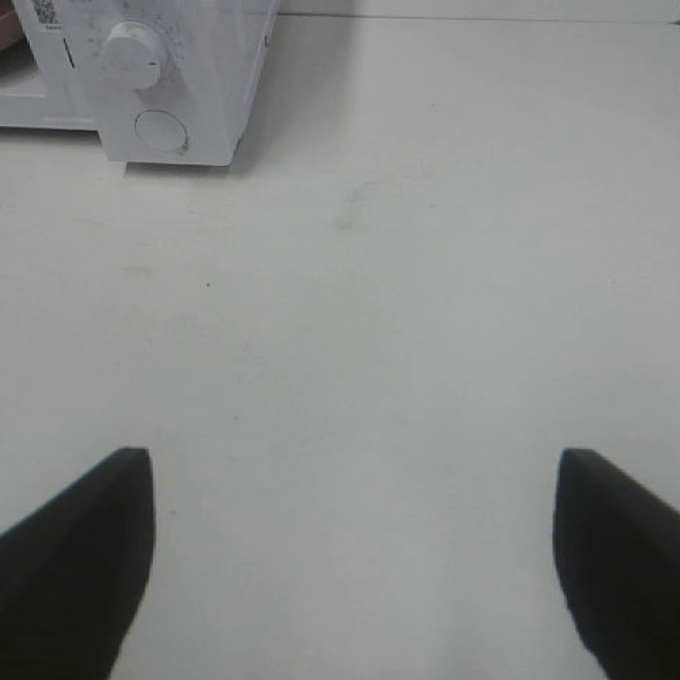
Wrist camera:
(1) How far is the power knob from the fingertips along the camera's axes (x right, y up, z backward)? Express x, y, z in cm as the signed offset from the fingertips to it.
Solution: (-13.5, 18.8, -31.1)
